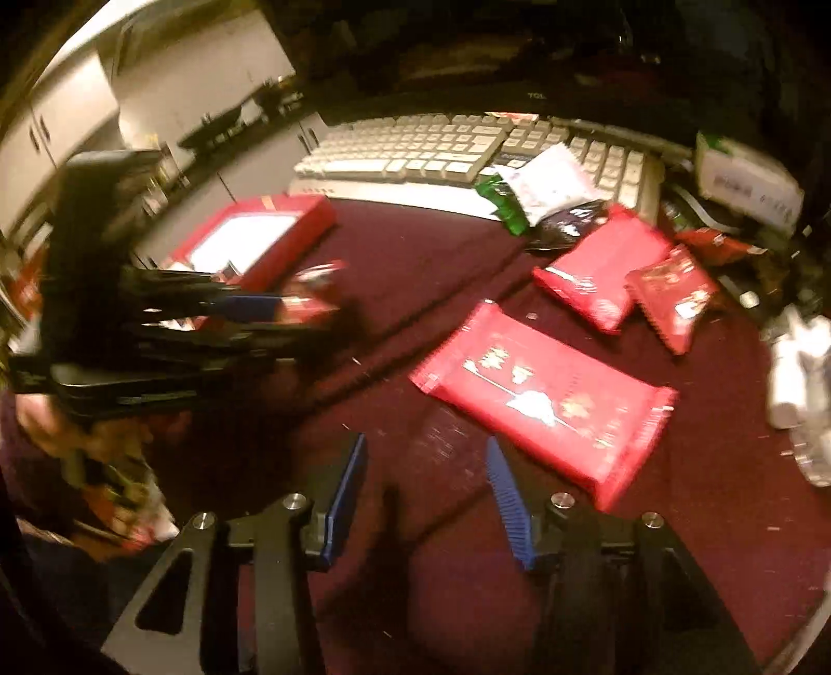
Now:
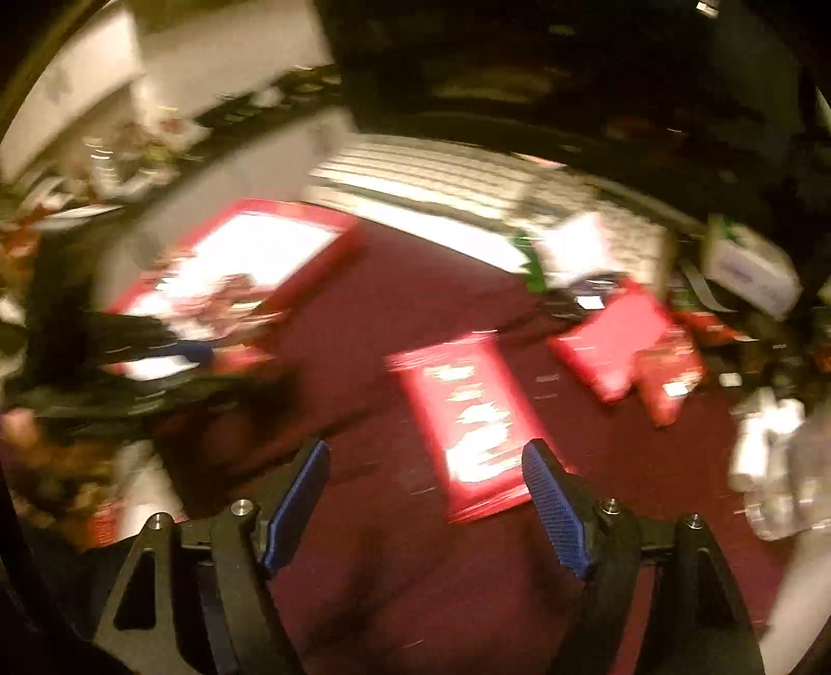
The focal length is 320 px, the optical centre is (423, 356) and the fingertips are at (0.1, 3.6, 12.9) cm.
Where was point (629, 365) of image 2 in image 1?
[625, 290]
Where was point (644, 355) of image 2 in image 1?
[639, 276]
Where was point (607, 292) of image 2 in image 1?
[590, 219]
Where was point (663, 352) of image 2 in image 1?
[661, 272]
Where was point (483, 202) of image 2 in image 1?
[453, 159]
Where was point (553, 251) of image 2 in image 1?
[526, 187]
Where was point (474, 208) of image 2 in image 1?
[444, 166]
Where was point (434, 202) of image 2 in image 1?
[404, 169]
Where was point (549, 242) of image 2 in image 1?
[521, 179]
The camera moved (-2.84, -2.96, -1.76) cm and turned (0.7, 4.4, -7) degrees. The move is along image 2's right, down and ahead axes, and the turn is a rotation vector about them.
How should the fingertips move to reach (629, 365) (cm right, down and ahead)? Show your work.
In image 1: (625, 290)
Lens distortion: too large to triangulate
Estimated depth ≈ 18.1 cm
Right of the camera ≈ 13.7 cm
Down from the camera ≈ 0.6 cm
From the fingertips = (right, down, depth) - fingertips = (13.7, 0.6, 18.1) - (0.1, 3.6, 12.9) = (13.6, -3.0, 5.2) cm
Would the fingertips close on that exact spot? no
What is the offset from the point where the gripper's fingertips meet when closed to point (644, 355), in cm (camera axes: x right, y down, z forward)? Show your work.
In image 1: (639, 276)
Lens distortion: too large to triangulate
Estimated depth ≈ 18.2 cm
Right of the camera ≈ 15.2 cm
Down from the camera ≈ -0.1 cm
From the fingertips = (right, down, depth) - fingertips = (15.2, -0.1, 18.2) - (0.1, 3.6, 12.9) = (15.1, -3.7, 5.3) cm
Would the fingertips close on that exact spot? no
